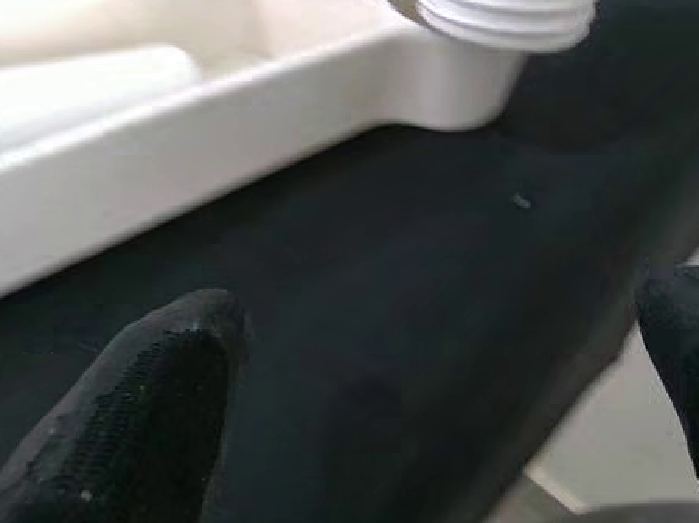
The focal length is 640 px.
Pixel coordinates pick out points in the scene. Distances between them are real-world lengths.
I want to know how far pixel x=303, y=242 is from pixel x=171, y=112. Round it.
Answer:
approximately 6 centimetres
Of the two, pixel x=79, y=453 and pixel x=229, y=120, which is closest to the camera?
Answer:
pixel x=79, y=453
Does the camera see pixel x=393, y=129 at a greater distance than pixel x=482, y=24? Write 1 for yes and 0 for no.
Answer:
1
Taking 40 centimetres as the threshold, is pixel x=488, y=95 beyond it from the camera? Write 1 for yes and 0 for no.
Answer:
0
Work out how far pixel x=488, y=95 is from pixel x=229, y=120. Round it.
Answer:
approximately 10 centimetres
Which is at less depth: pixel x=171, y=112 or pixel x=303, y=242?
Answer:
pixel x=171, y=112
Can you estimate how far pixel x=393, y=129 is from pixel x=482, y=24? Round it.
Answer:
approximately 6 centimetres
